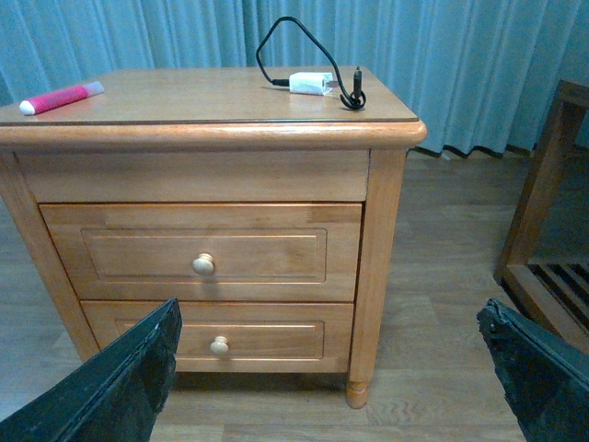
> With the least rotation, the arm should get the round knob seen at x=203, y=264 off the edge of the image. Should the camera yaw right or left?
right
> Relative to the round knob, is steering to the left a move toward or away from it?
toward
